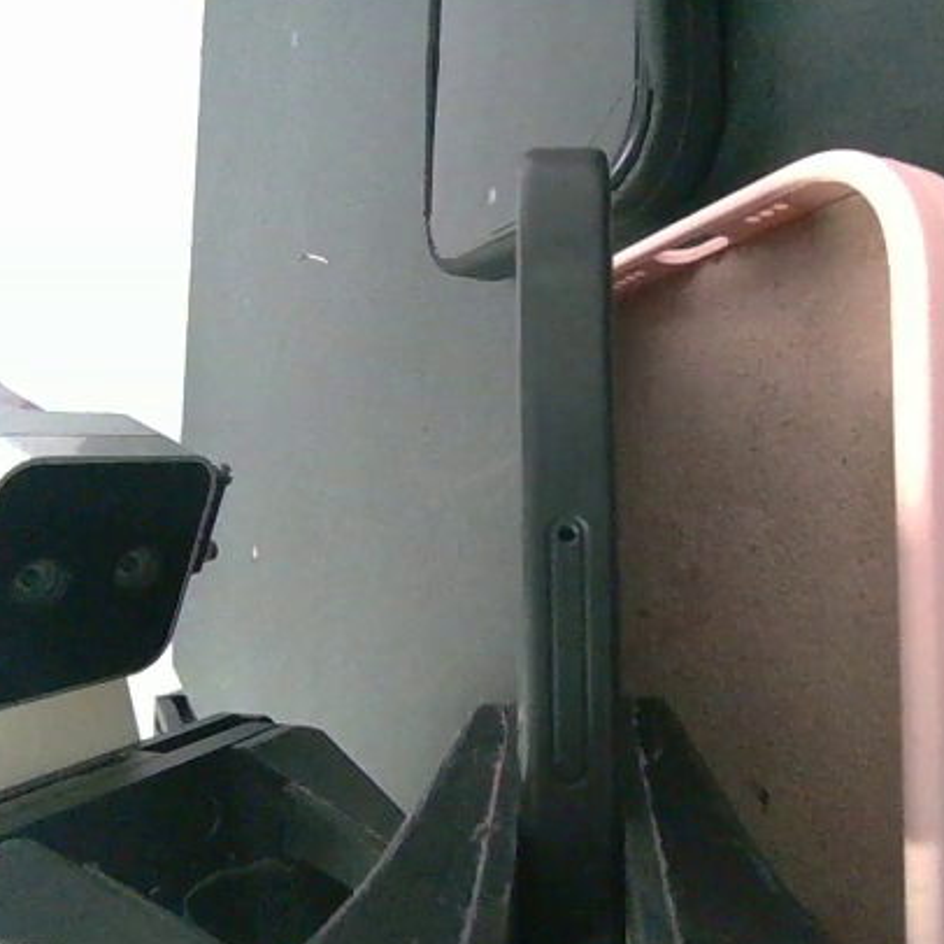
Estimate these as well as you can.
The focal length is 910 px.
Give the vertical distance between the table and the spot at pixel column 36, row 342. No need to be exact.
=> ~89 millimeters.
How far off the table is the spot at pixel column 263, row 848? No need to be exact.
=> ~39 millimeters.
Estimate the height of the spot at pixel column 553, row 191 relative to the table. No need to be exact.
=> ~39 millimeters.
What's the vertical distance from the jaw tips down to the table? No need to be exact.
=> ~27 millimeters.
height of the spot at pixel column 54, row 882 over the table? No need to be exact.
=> ~74 millimeters.
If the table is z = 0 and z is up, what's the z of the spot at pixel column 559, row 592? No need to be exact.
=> ~40 millimeters.
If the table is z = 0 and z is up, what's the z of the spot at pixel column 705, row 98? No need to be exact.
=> ~0 millimeters.
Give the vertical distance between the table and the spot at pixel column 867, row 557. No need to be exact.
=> ~0 millimeters.
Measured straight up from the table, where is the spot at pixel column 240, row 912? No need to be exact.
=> ~43 millimeters.
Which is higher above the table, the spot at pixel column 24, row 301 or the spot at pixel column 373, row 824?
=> The spot at pixel column 24, row 301.
